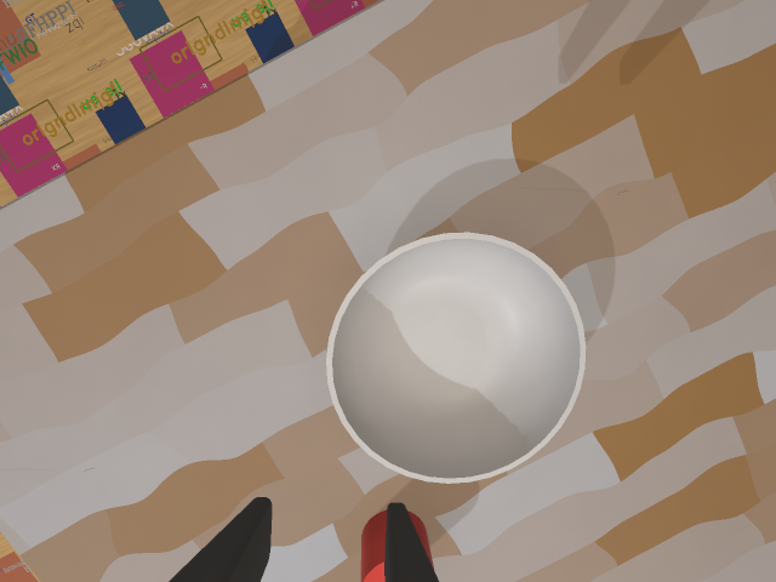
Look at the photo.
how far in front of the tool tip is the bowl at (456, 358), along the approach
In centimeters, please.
Approximately 15.5 cm.

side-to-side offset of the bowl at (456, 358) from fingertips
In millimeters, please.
My estimate is 57 mm to the right.

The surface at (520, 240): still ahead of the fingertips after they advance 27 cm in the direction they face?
No.

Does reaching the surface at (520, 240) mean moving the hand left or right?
right

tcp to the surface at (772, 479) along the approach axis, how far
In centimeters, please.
I'd say 18.2 cm.

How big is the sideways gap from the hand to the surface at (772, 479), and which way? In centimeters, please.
27.8 cm to the right, roughly.

